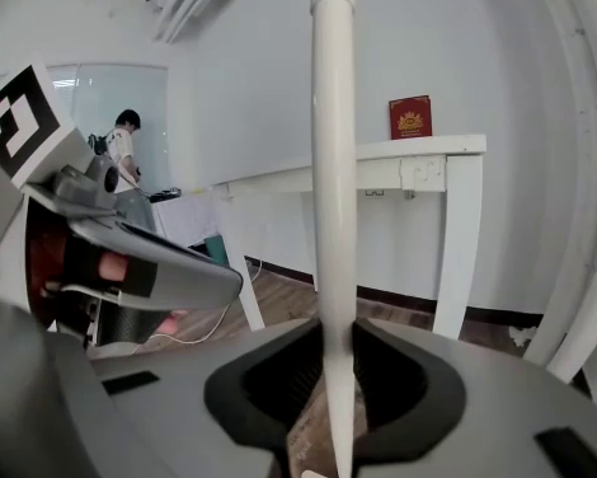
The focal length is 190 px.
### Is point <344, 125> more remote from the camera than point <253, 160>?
No

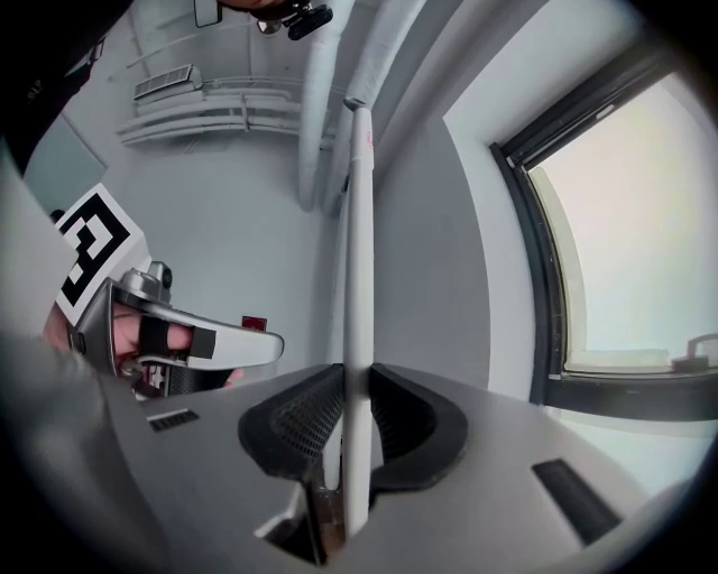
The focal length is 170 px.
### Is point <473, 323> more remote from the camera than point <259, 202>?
No

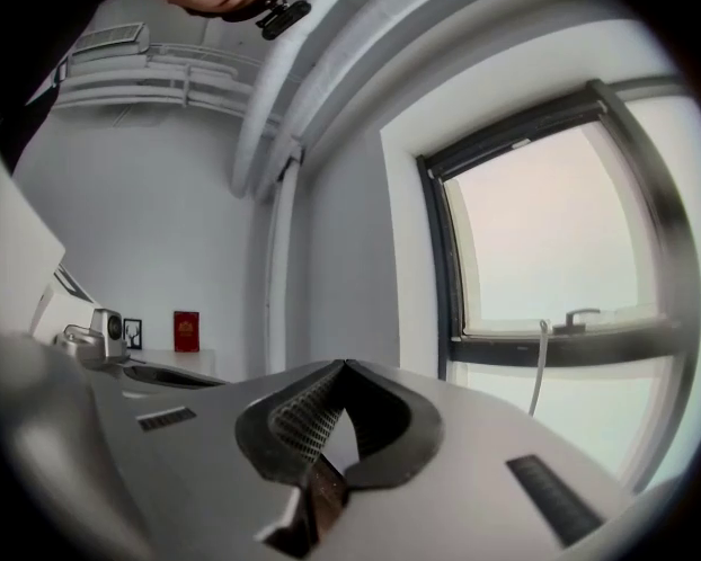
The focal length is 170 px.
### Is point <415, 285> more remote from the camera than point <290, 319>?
No

